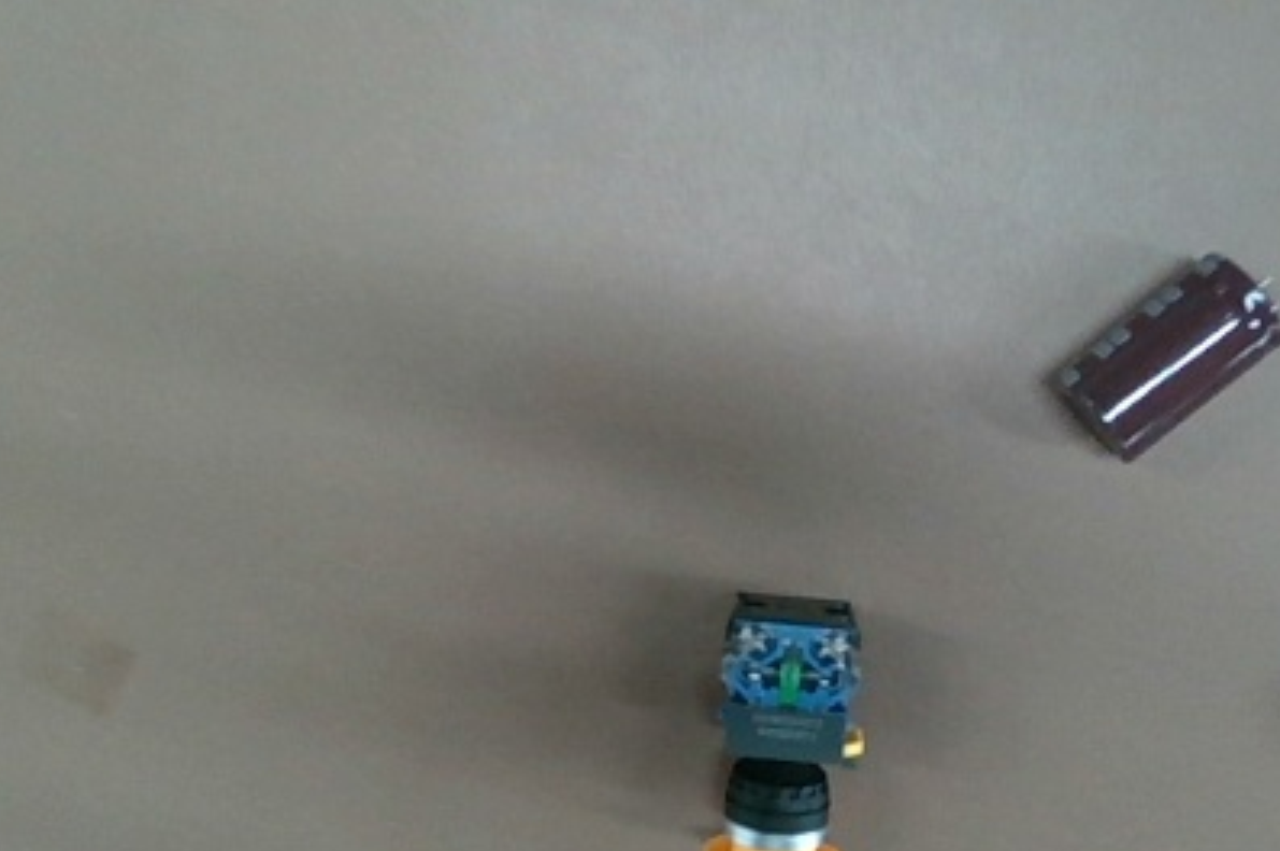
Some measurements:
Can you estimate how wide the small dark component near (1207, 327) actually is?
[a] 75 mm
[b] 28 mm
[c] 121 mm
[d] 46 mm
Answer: b
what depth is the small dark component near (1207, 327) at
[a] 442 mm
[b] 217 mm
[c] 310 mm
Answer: c
